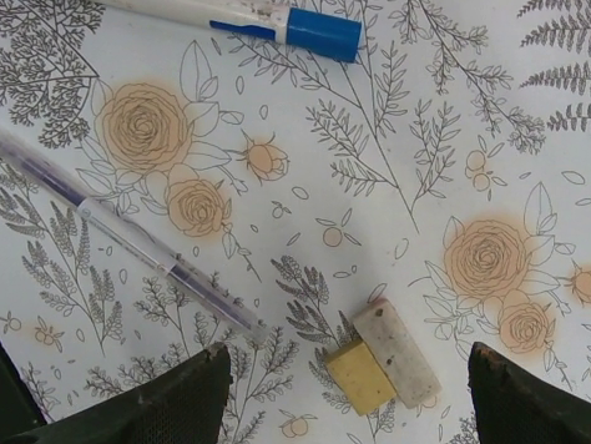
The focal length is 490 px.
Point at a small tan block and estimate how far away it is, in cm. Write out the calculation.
Location: (353, 366)
Edge pixels: (341, 349), (378, 406)
Apparent span = sqrt((378 - 341)^2 + (406 - 349)^2) = 68 px
True span ≈ 3.4 cm
Distance = focal length * true span / apparent span = 490 * 3.4 / 68 = 24.5 cm
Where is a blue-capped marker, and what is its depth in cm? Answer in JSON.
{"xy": [328, 35], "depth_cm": 20.5}
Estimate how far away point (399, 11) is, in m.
0.217
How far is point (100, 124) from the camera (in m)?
0.218
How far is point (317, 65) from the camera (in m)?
0.220
